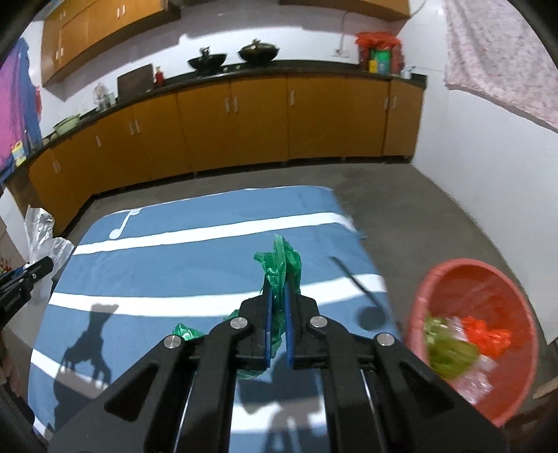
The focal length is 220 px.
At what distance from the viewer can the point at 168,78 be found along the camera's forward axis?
4.629 feet

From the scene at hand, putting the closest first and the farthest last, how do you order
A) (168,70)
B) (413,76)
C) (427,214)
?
1. (427,214)
2. (413,76)
3. (168,70)

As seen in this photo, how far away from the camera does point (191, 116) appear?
1.254 metres

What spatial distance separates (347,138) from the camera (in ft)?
4.861

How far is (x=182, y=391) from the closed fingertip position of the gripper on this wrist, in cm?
8.8

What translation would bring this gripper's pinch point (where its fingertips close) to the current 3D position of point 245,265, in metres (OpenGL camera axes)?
(-0.045, -0.015, -0.147)

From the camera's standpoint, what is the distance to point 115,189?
1576mm

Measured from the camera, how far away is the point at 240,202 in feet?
1.275

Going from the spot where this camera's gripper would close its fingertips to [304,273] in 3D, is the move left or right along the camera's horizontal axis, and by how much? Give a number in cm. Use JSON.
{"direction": "right", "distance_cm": 3.1}

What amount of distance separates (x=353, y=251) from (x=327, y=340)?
23.4 cm

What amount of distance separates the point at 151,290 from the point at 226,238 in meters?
0.138

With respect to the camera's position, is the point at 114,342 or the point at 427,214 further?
the point at 427,214

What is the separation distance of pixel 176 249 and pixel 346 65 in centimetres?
209.5

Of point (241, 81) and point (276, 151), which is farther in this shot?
point (276, 151)

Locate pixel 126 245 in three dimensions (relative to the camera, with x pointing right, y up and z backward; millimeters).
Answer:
(-273, -34, -316)

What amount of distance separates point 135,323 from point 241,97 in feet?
4.626

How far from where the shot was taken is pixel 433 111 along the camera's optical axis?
118.5cm

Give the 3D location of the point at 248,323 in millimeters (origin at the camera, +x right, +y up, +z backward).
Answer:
(-12, -36, -74)

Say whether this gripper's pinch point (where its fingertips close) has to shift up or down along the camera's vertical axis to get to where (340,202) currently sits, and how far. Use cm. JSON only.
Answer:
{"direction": "up", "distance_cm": 17.9}

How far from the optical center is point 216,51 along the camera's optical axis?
1.343m

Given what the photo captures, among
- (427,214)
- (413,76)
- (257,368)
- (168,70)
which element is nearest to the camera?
(257,368)

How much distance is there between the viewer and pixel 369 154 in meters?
1.588

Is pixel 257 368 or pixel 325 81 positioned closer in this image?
pixel 257 368

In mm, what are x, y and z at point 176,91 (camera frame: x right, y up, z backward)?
(-688, 907, -1115)

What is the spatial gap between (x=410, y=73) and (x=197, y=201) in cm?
198.9

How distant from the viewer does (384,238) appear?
3.272ft

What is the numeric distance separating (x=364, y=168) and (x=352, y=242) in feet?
4.857
